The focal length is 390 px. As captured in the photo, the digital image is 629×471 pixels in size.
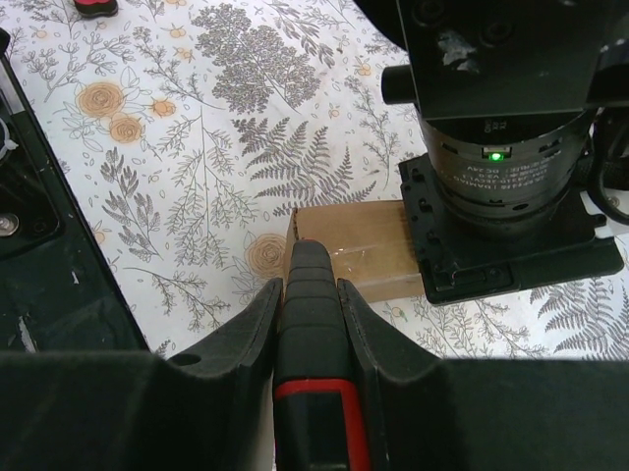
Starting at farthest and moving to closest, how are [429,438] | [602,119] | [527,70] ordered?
1. [602,119]
2. [527,70]
3. [429,438]

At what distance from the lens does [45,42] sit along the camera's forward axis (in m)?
0.363

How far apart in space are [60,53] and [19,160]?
0.396 ft

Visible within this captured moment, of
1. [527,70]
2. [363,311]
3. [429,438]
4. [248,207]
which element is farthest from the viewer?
[248,207]

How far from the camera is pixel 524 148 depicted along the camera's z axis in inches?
4.38

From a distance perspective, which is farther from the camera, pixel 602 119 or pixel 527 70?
pixel 602 119

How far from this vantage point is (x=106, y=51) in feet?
1.208

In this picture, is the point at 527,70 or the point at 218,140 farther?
the point at 218,140

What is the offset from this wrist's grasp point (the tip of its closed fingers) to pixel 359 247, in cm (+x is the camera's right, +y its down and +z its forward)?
(2.8, -1.4, 8.1)

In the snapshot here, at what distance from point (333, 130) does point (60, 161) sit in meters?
0.241

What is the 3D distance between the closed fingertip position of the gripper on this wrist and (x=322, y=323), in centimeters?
4.9

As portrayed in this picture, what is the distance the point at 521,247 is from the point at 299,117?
9.67 inches

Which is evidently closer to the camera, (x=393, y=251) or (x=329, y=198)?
(x=393, y=251)

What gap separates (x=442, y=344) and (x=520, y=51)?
274 millimetres

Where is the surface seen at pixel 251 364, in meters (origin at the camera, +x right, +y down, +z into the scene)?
(-0.012, 0.023, 0.072)

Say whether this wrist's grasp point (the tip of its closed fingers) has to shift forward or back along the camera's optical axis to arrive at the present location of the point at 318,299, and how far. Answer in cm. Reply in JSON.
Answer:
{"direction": "back", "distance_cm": 3.6}

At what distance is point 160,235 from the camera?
1.026 feet

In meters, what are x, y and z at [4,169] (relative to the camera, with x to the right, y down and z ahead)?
(-0.251, -0.057, 0.308)

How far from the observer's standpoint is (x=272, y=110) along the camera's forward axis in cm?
36.9

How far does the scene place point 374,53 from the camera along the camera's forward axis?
0.412 meters

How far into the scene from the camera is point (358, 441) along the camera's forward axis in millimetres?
72

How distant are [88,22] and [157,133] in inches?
5.92

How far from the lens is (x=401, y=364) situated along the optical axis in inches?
2.80

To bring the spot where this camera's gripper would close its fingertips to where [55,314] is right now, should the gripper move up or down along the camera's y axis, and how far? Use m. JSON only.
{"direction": "down", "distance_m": 0.037}

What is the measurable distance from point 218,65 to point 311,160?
13.8cm

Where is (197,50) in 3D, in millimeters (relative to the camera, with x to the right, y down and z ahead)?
(-118, -189, 383)

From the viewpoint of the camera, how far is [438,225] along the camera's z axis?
0.214 m
